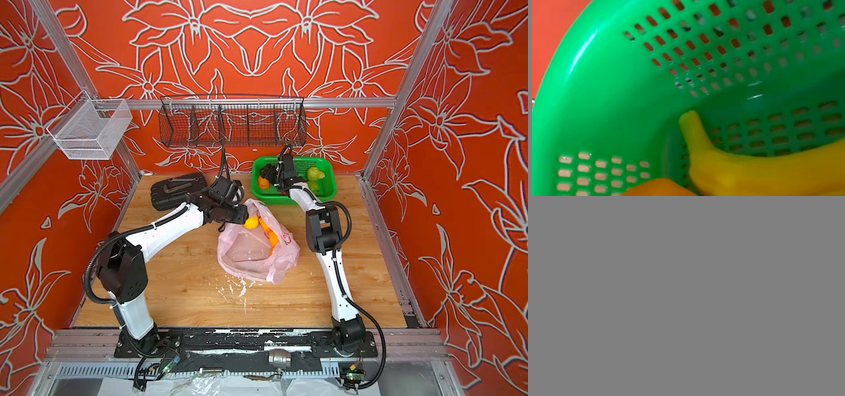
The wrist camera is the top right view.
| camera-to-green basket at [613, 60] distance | 13.7 cm |
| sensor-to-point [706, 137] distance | 16.2 cm |
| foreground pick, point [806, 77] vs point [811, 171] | point [811, 171] |
